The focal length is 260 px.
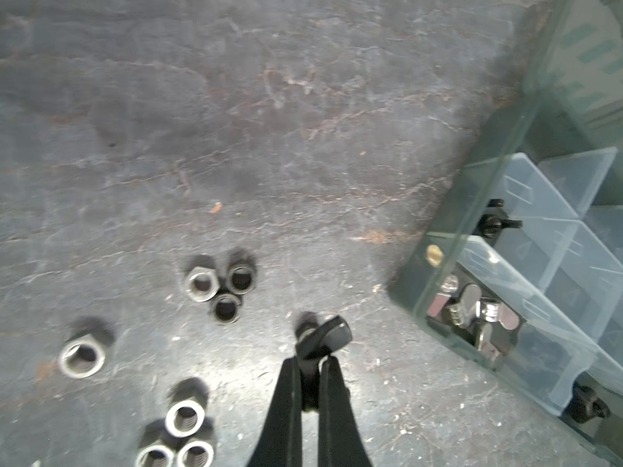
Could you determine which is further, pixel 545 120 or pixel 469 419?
pixel 469 419

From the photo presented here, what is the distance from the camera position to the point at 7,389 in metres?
0.160

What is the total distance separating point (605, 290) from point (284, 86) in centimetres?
32.0

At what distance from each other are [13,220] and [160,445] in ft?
0.541

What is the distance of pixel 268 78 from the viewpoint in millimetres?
189

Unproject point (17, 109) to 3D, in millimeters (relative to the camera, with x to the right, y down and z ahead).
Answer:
(-177, -70, 152)

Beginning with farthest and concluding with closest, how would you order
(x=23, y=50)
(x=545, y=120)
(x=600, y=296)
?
(x=600, y=296) > (x=545, y=120) > (x=23, y=50)

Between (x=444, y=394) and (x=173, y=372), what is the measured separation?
9.21 inches

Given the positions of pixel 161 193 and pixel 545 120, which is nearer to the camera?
pixel 161 193

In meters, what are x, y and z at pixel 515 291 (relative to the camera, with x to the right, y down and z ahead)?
(0.166, 0.044, 0.217)

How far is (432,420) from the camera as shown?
0.245 metres

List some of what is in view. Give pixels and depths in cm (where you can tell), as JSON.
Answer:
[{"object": "dark translucent organizer", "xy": [468, 201]}, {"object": "black wing-headed screw", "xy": [324, 336], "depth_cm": 10.1}]

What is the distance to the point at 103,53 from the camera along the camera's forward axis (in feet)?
0.530

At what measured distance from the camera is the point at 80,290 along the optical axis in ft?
0.546

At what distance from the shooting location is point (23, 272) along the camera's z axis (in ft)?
0.518

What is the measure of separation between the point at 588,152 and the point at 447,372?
0.212 metres

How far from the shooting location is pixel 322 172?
20.4 centimetres

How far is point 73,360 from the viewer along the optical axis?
16.6cm
